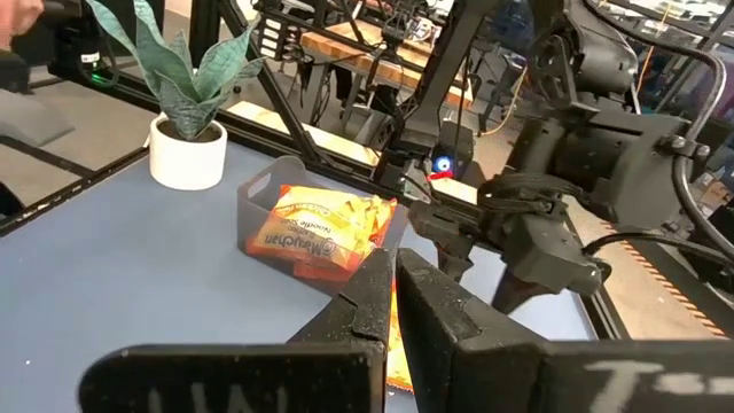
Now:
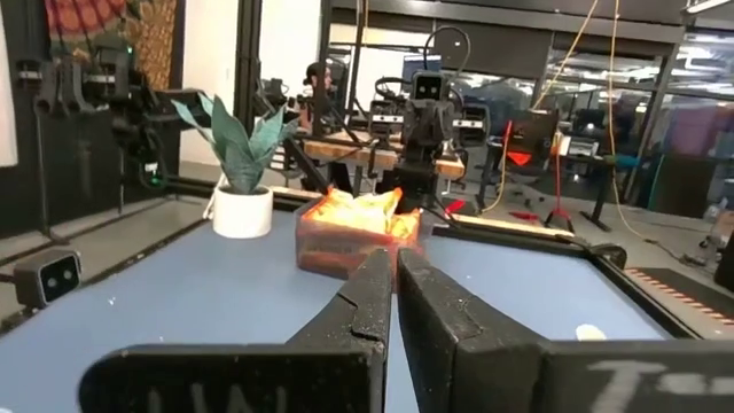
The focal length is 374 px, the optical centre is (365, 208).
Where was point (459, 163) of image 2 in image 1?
[468, 93]
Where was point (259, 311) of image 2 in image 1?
[172, 319]
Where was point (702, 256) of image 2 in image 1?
[676, 222]
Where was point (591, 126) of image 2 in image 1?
hidden
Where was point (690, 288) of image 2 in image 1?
[654, 252]
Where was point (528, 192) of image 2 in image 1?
hidden
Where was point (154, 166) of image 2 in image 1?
[94, 58]
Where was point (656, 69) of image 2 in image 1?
[719, 8]
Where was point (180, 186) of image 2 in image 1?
[126, 91]
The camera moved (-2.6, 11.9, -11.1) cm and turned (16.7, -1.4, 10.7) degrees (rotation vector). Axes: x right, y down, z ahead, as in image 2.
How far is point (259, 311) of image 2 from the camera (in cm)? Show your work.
Match in image 1: (172, 319)
Lens distortion: small
Without the rotation = (172, 319) rotated by (-16.7, 1.4, -10.7) degrees = (192, 491)
Parallax in y = 491 - 311 = 180 px
Pixels from centre = 491 - 208 = 283 px
Depth = (focal length * move down - pixels from centre * move ahead) / parallax = (374 * 11.9 - 283 * (-11.1)) / 180 = (4450.6 - (-3141.3)) / 180 = 7591.9 / 180 = 42.2 cm
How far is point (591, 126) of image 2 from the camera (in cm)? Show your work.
Match in image 1: hidden, so can't triangulate
Depth ~ 470.3 cm
